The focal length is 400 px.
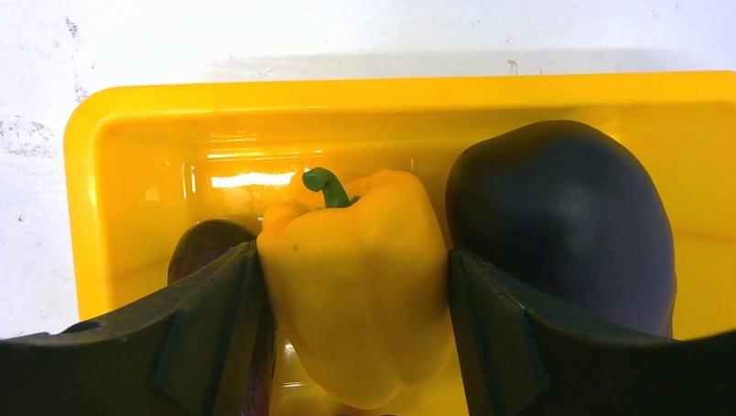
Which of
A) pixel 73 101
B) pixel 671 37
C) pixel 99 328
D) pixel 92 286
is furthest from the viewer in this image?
pixel 671 37

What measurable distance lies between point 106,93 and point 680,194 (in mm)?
225

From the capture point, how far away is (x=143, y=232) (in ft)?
0.479

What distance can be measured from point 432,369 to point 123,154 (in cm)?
13.3

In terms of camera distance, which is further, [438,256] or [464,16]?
[464,16]

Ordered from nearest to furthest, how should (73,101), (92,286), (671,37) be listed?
(92,286)
(73,101)
(671,37)

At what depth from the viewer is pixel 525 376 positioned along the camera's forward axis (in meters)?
0.079

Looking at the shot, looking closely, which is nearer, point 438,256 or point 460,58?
point 438,256

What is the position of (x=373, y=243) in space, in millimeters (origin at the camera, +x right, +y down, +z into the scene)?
(1, 11, 123)

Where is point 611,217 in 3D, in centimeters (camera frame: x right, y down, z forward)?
(7.9, 0.3, 12.9)

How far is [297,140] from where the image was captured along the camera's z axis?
0.179 meters

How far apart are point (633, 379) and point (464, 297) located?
7.4 cm

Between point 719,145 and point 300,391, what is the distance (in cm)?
20.9

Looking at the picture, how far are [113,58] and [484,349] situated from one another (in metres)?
0.198

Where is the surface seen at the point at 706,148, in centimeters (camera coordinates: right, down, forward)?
(13.5, -2.4, 15.8)

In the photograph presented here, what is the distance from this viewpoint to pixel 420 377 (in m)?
0.145

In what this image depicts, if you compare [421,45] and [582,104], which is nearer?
[582,104]

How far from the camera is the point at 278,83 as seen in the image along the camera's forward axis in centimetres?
12.9

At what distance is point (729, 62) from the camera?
0.680 ft

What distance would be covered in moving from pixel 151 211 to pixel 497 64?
171 millimetres

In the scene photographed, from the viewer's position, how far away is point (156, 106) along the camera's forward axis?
0.125 meters

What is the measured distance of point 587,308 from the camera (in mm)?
135

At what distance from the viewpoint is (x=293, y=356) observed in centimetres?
19.3
